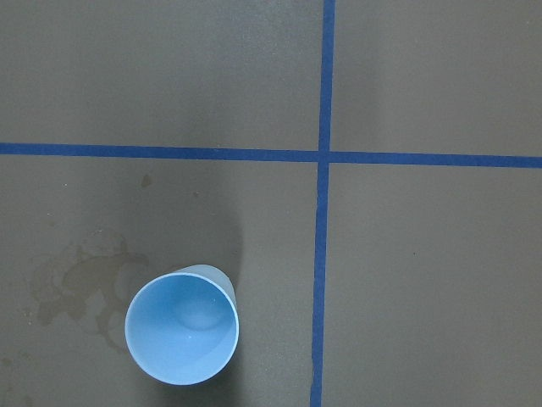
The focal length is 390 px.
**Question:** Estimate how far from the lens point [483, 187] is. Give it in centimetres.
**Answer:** roughly 35.0 centimetres

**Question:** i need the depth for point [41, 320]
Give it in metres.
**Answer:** roughly 0.348 metres

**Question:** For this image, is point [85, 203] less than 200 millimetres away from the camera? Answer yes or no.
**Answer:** no

